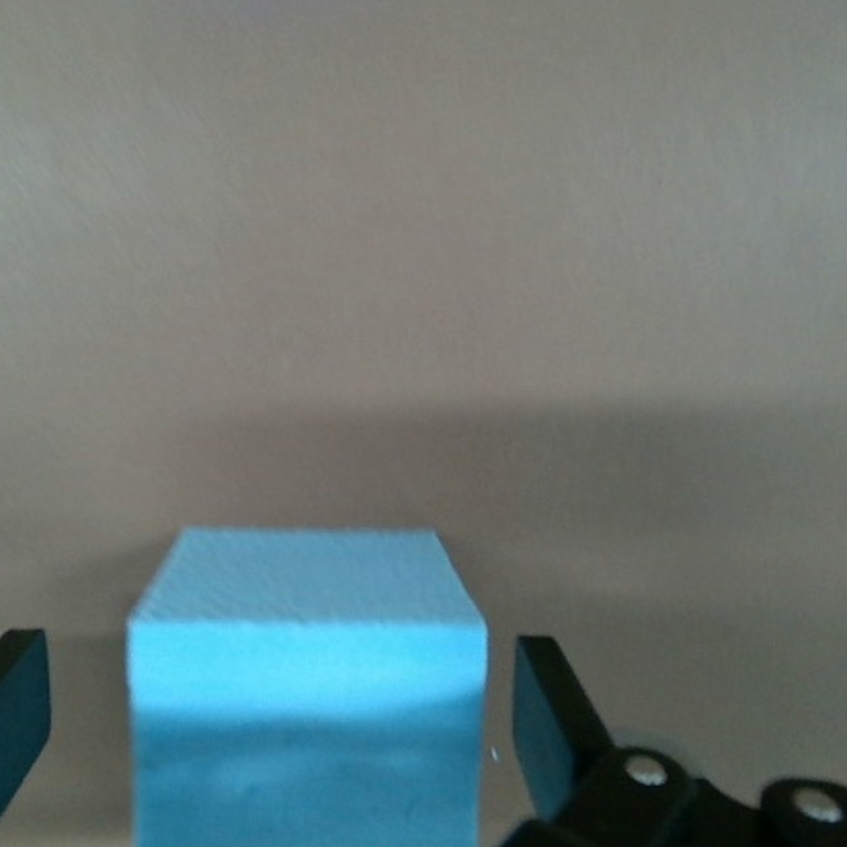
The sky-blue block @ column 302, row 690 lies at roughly 130 mm from the camera.
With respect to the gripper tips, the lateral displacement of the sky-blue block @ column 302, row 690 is 4 mm right.
